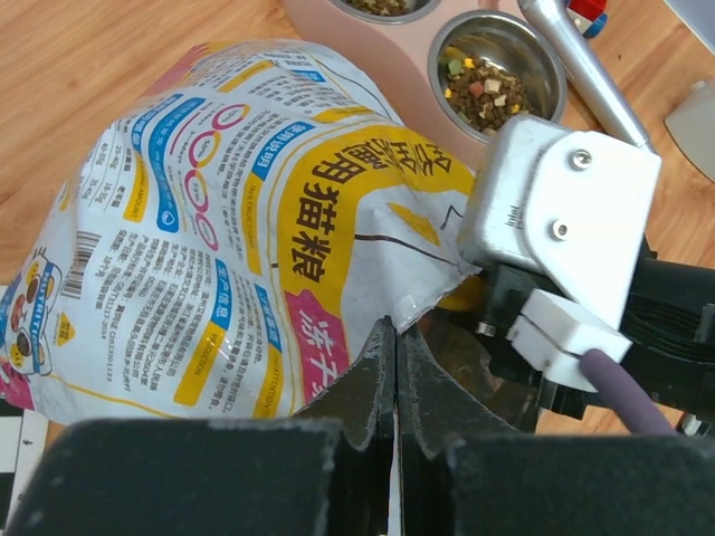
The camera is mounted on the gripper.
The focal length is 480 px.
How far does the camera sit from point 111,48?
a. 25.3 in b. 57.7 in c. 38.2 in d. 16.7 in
d
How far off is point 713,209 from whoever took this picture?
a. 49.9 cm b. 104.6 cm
a
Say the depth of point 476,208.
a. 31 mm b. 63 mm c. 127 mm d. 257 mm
c
